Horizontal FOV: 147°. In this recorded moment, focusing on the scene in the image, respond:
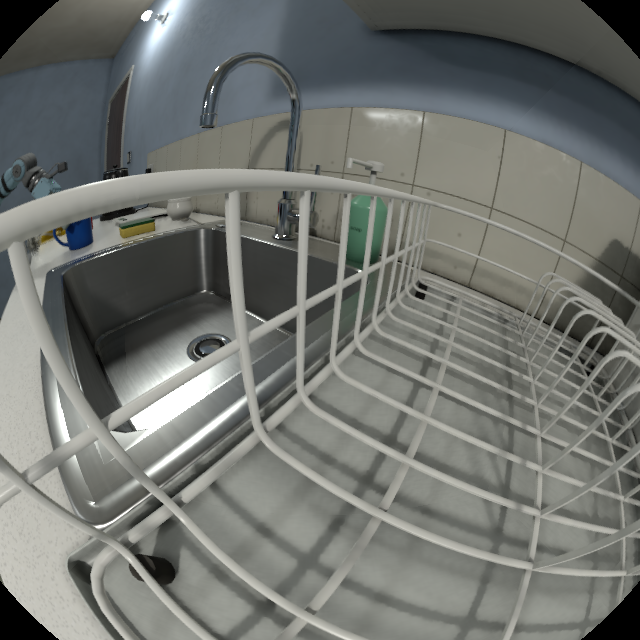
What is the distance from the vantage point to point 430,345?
22.0cm

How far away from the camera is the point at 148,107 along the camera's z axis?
0.750m

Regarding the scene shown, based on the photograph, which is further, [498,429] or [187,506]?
[498,429]

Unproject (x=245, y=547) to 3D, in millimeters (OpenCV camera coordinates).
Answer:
(-32, 98, 72)

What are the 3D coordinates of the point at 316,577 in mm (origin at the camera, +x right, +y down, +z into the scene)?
(-1, 107, 64)

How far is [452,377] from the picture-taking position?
18.3 cm

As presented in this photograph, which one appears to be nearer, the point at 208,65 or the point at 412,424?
the point at 412,424

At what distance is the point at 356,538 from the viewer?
3.19 inches

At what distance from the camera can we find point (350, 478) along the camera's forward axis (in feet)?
0.358

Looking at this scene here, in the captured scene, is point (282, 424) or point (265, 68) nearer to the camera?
point (282, 424)

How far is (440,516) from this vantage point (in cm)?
8.8

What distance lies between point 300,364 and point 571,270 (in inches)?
18.74

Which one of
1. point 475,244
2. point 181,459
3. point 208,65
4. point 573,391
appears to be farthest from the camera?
point 208,65

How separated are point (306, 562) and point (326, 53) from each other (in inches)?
29.13

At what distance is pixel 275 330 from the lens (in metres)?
0.510

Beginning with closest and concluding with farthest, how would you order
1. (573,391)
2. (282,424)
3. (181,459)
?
(181,459)
(282,424)
(573,391)

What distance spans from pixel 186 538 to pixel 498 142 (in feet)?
1.830

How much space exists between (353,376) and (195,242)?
0.554 m

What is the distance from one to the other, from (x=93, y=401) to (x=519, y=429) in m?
0.339

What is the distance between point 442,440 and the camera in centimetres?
13.1

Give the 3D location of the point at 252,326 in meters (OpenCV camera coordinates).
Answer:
(-0.142, 0.014, 0.512)

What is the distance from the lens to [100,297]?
380 mm

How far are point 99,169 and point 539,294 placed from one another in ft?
11.511
